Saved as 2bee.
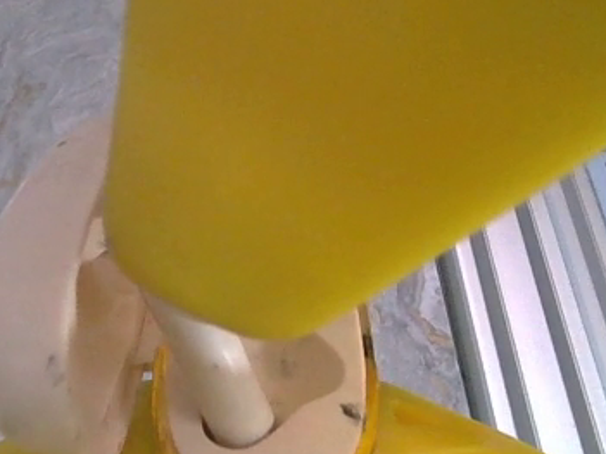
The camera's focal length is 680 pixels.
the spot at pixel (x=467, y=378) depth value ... 0.306 m
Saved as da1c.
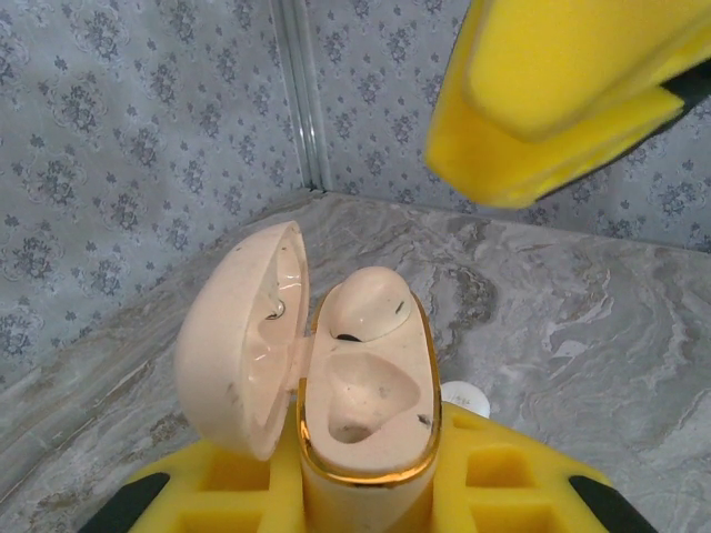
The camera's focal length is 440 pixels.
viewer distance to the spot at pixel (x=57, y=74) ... 0.462 m
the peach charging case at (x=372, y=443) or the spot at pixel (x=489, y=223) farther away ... the spot at pixel (x=489, y=223)
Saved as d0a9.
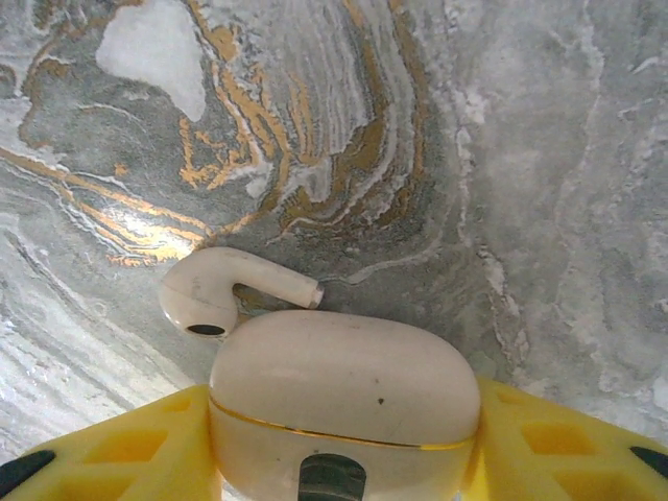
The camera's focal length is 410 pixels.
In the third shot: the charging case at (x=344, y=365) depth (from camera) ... 0.072 m
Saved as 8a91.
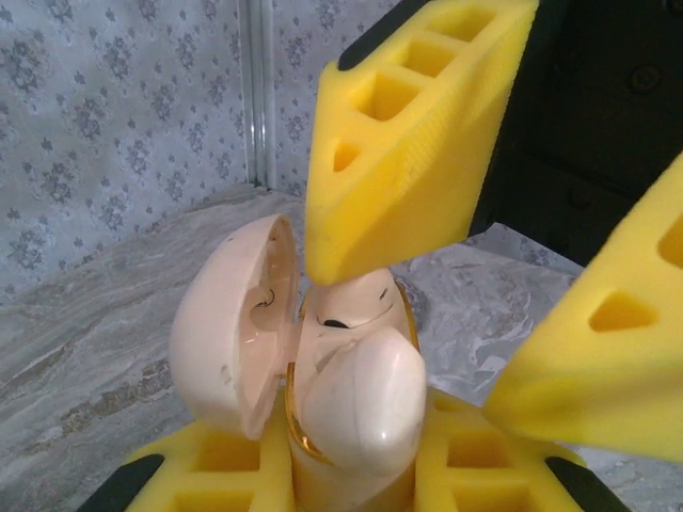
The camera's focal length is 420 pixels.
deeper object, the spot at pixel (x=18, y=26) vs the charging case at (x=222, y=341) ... the spot at pixel (x=18, y=26)
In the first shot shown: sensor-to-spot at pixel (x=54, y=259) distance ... 0.059 m
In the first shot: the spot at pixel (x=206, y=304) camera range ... 0.046 m
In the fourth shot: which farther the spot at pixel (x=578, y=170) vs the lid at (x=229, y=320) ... the spot at pixel (x=578, y=170)
